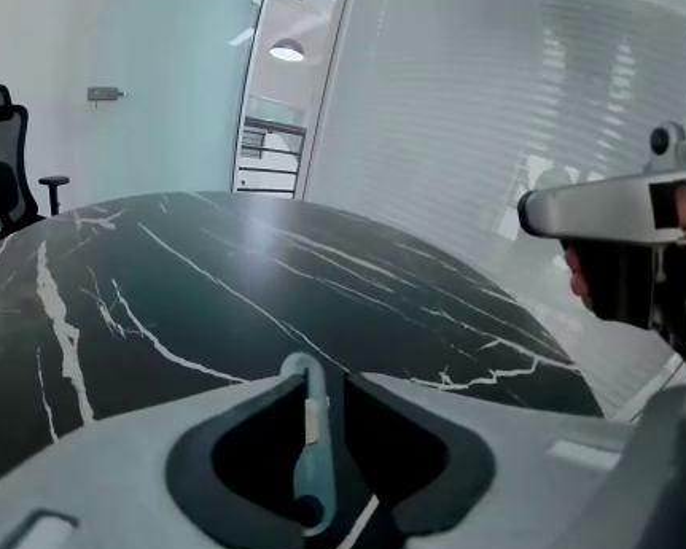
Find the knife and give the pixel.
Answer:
[311, 433]

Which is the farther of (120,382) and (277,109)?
(277,109)

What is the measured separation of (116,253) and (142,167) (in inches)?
53.73

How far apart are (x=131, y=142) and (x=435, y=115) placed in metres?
1.51

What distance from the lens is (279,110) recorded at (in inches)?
79.22

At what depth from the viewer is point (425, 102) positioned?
0.49m

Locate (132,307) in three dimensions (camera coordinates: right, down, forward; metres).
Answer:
(-0.183, 0.032, 0.167)

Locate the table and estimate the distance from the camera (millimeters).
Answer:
(137,288), 187 millimeters

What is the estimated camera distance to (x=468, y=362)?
0.22 meters

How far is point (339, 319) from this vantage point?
0.771 ft

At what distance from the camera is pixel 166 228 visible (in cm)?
29.7

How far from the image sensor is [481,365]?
8.72 inches

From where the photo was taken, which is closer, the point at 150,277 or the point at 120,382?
the point at 120,382

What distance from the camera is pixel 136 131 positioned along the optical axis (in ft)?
3.06

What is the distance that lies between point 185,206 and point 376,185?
0.48m

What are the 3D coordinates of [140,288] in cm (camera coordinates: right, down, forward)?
(-19.4, 1.6, 18.8)

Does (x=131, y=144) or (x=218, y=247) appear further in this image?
(x=131, y=144)

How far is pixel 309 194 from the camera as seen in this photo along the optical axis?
32.99 inches

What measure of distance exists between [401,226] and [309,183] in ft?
1.31
